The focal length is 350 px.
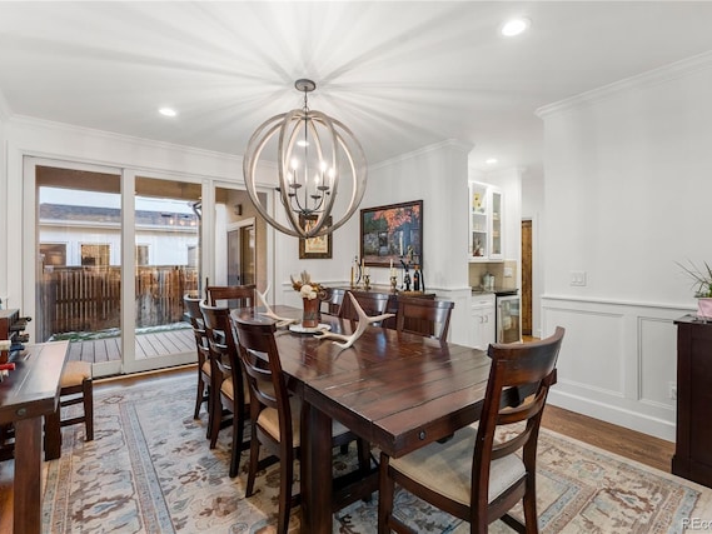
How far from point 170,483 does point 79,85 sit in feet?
9.74

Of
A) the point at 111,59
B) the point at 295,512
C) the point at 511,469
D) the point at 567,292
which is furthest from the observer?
the point at 567,292

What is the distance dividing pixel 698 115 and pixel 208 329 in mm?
3629

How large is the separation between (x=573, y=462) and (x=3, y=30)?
4.38 metres

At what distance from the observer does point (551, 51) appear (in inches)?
90.8

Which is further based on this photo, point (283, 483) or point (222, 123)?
point (222, 123)

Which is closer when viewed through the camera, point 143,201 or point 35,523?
point 35,523

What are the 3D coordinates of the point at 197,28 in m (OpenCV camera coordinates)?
(-0.93, -1.40, 2.08)

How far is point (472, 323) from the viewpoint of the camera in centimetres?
442

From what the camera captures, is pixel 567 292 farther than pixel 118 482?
Yes

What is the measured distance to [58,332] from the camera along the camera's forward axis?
12.8ft

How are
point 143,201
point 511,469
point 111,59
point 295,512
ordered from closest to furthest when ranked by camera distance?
point 511,469 → point 295,512 → point 111,59 → point 143,201

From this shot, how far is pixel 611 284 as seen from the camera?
2821mm

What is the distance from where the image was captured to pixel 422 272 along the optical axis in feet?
14.5

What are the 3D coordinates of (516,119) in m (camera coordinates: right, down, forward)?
(1.58, -1.46, 3.46)

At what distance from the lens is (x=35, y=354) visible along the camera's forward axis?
199cm

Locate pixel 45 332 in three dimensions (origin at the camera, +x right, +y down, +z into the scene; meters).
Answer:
(-3.26, 0.68, 3.77)

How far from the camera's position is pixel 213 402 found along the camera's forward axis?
7.87 feet

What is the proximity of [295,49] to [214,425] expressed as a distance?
2.52 meters

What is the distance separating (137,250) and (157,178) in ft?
2.94

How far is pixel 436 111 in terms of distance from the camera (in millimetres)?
3273

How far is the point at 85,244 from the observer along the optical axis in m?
3.96

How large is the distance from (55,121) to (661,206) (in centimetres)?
539
